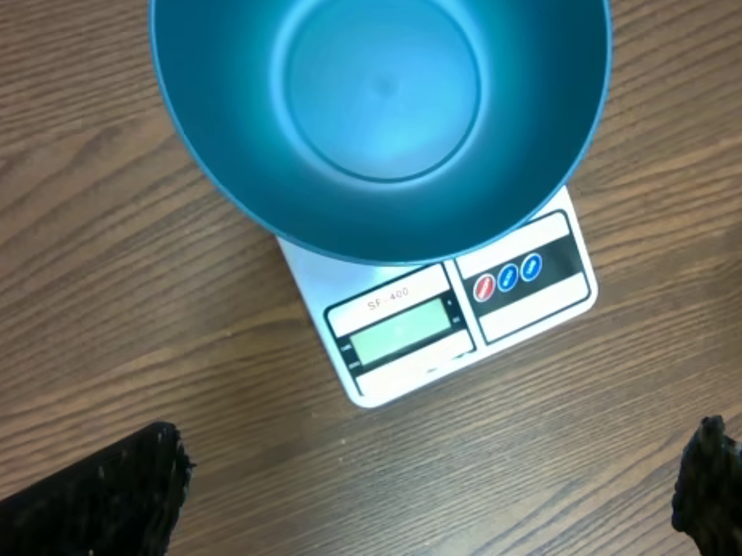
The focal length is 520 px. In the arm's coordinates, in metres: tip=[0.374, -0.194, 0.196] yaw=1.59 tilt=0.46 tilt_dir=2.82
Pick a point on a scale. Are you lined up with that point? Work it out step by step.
Scale: pixel (413, 321)
Going straight down, the gripper lands at: (382, 326)
Error right in the image ≈ 0.016 m
Error up in the image ≈ 0.002 m
Image right, in the arm's axes = (cos(yaw), sin(yaw)) = (cos(1.59), sin(1.59)) = (-0.019, 1.000)
Image up, in the arm's axes = (-sin(yaw), cos(yaw)) = (-1.000, -0.019)
Move = error right * image right + error up * image up = 0.016 * (-0.019, 1.000) + 0.002 * (-1.000, -0.019) = (-0.002, 0.016) m
New position = tip + move = (0.374, -0.194) + (-0.002, 0.016) = (0.372, -0.178) m
Distance to move = sqrt((-0.002)^2 + 0.016^2) = 0.016 m
Lined up (within 0.02 m)? 0.016 < 0.02, so yes
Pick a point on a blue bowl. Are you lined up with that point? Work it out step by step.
Blue bowl: pixel (384, 103)
Going straight down, the gripper lands at: (382, 326)
Error right in the image ≈ -0.001 m
Error up in the image ≈ 0.110 m
Image right, in the arm's axes = (cos(yaw), sin(yaw)) = (cos(1.59), sin(1.59)) = (-0.019, 1.000)
Image up, in the arm's axes = (-sin(yaw), cos(yaw)) = (-1.000, -0.019)
Move = error right * image right + error up * image up = -0.001 * (-0.019, 1.000) + 0.110 * (-1.000, -0.019) = (-0.110, -0.003) m
New position = tip + move = (0.374, -0.194) + (-0.110, -0.003) = (0.264, -0.197) m
Distance to move = sqrt((-0.110)^2 + (-0.003)^2) = 0.110 m
Lined up (within 0.02 m)? 0.110 >= 0.02, so no
